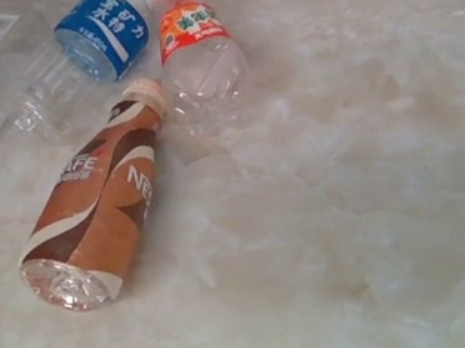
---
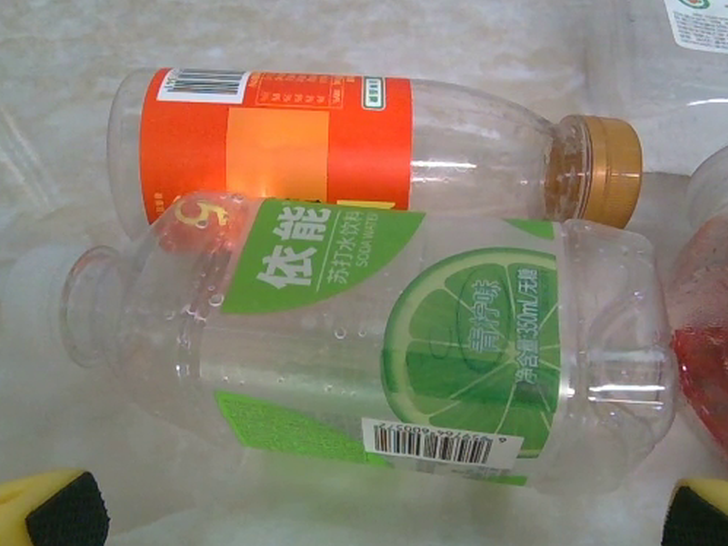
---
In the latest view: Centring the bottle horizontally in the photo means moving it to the left.
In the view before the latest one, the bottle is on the left.
